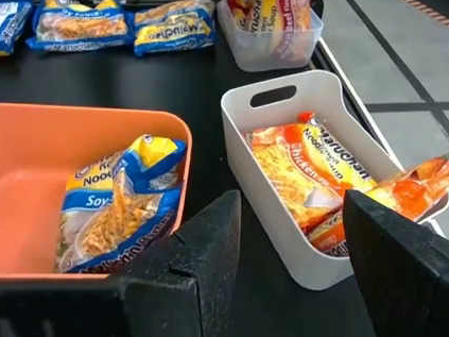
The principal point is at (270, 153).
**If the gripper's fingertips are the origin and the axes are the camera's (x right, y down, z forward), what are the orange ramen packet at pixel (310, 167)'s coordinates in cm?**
(3.2, -0.2, 23.1)

